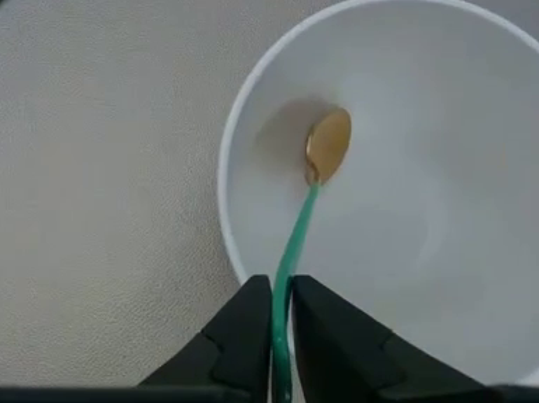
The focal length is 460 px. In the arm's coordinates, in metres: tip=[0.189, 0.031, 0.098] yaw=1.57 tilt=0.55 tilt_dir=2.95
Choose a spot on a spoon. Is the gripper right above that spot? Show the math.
Spoon: pixel (325, 142)
Spot straight below the gripper: (238, 302)
Offset right in the image ≈ 0.041 m
Offset up in the image ≈ 0.076 m
Image right, in the arm's axes = (cos(yaw), sin(yaw)) = (cos(1.57), sin(1.57)) = (0.001, 1.000)
Image up, in the arm's axes = (-sin(yaw), cos(yaw)) = (-1.000, 0.001)
Move = offset right × image right + offset up × image up = 0.041 × (0.001, 1.000) + 0.076 × (-1.000, 0.001) = (-0.076, 0.041) m
Goal = tip + move = (0.189, 0.031) + (-0.076, 0.041) = (0.113, 0.072) m
Distance to move = √((-0.076)² + 0.041²) = 0.086 m
Lined up (within 0.02 m)? 0.086 ≥ 0.02, so no
